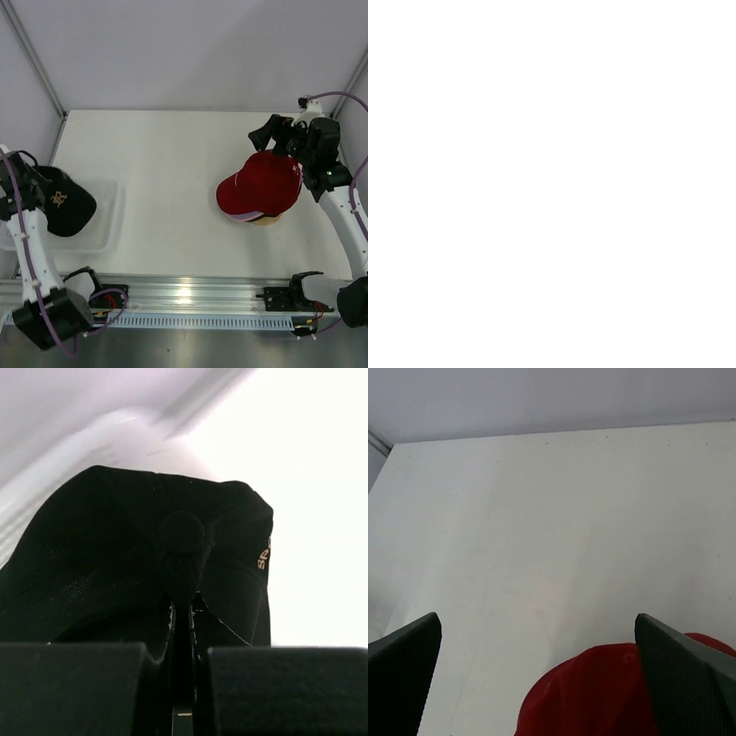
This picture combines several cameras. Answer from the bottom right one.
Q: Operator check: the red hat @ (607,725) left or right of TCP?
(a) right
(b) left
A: (a)
